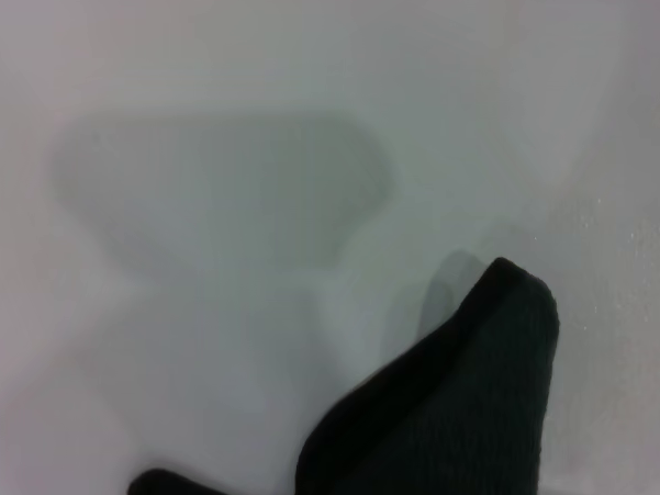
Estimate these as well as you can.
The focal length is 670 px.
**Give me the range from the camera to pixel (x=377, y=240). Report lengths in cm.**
22.3

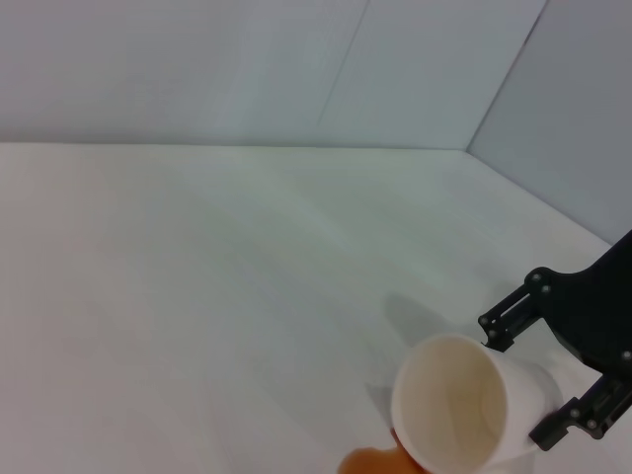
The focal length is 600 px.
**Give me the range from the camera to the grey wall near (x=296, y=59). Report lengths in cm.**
58.3

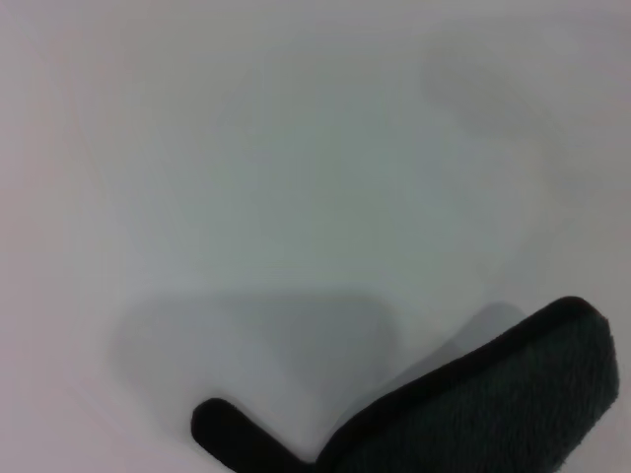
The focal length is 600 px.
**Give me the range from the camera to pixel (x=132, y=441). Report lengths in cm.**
21.5

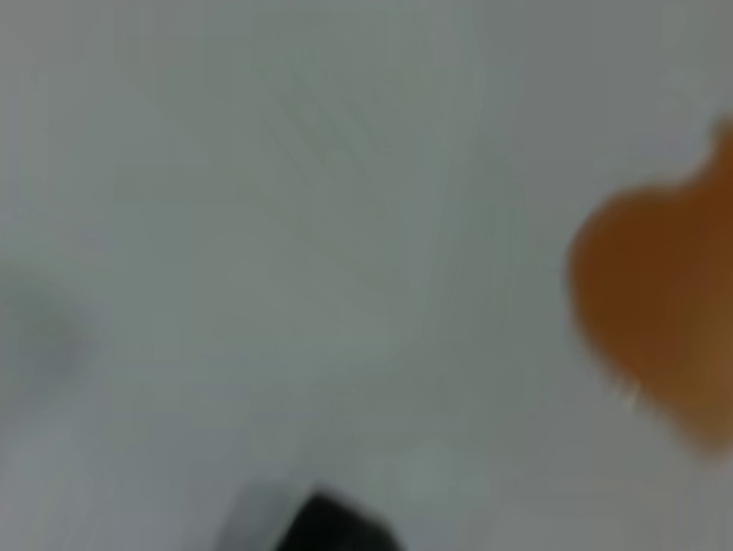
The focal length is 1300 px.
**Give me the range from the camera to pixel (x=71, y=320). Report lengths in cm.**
26.4

